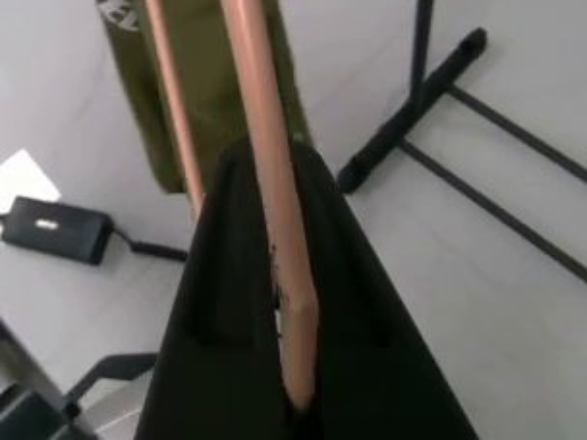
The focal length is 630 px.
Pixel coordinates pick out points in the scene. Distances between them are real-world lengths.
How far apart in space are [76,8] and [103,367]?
0.865m

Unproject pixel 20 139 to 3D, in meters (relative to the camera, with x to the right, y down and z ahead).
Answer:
(-0.572, -0.167, 1.235)

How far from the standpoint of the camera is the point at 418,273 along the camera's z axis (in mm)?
1090

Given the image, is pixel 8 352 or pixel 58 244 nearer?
pixel 8 352

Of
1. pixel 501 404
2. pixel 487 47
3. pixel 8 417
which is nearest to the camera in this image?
pixel 8 417

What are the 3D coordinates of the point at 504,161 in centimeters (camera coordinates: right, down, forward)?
(36.4, -10.5, 113.4)

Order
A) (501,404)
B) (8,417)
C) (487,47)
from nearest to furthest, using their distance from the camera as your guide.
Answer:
(8,417) → (501,404) → (487,47)

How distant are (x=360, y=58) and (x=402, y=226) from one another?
35.1cm

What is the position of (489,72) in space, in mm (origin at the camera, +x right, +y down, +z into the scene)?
(360, -277, 1191)

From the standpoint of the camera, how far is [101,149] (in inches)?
47.74

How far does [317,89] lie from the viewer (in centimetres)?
121.8

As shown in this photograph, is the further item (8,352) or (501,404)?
(501,404)

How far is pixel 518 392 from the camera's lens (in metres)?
1.020

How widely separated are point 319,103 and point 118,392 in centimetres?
65.5

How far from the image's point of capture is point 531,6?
4.027 feet

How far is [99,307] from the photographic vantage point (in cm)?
110.7

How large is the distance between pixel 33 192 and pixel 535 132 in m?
0.949

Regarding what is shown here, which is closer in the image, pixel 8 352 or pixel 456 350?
pixel 8 352

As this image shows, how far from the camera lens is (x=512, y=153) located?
1.137 m

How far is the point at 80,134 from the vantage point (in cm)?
122.8

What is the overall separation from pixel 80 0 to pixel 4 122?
1.100ft

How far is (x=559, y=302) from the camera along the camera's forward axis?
105.6cm

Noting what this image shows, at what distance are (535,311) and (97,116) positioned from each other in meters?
0.881
